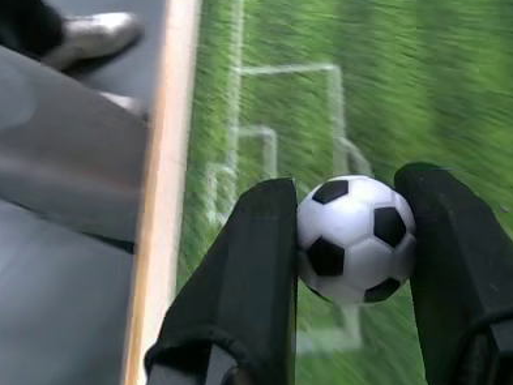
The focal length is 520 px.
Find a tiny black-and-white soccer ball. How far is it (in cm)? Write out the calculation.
Location: (357, 236)
Edge pixels: (357, 175), (357, 306)
Span in pixels = 306 - 175 = 131 px
Physical span ≈ 2.1 cm
Distance from the camera = focal length × physical span / span in pixels = 520 × 2.1 / 131 = 8.3 cm
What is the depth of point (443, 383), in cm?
6.6
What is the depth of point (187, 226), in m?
0.131
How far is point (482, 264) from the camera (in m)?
0.066
